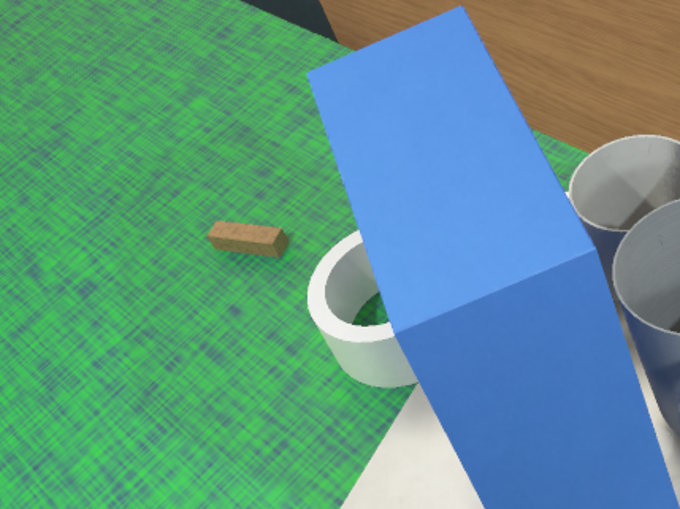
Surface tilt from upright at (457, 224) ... 90 degrees
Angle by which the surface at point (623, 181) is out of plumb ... 3 degrees
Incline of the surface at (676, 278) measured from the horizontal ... 88 degrees
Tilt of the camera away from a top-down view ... 47 degrees
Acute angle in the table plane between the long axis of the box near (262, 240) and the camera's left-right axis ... 26 degrees
